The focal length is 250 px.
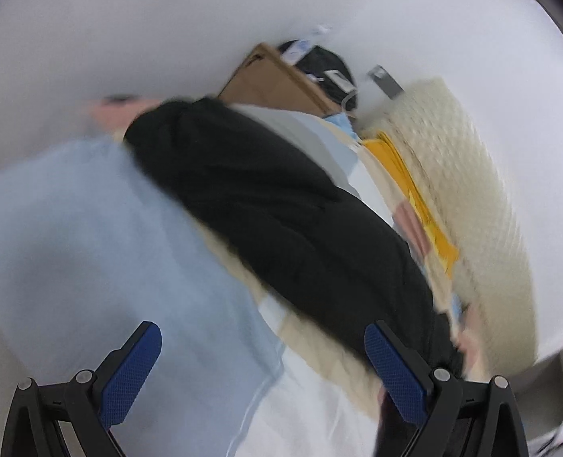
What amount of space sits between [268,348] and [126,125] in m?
0.24

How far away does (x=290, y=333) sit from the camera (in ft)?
0.67

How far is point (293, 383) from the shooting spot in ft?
0.59

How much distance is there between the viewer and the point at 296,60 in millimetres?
761

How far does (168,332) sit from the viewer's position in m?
0.13

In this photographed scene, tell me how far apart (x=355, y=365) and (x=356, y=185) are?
1.292 feet

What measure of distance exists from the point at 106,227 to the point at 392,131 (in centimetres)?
105.9

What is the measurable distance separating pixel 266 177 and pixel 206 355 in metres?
0.15

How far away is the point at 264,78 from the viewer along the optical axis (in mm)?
789

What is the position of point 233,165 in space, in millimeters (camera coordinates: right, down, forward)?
(-38, -52, 194)

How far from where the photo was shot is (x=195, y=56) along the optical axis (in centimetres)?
63.1

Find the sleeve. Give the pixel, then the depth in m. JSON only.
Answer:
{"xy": [267, 196], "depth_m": 0.215}

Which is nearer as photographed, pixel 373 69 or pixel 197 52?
pixel 197 52

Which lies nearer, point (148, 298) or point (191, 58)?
point (148, 298)

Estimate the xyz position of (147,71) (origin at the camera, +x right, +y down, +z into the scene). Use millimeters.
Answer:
(-394, -495, 561)

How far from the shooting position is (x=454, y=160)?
82.7 centimetres

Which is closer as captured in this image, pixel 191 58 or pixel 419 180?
pixel 191 58

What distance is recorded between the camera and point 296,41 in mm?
703
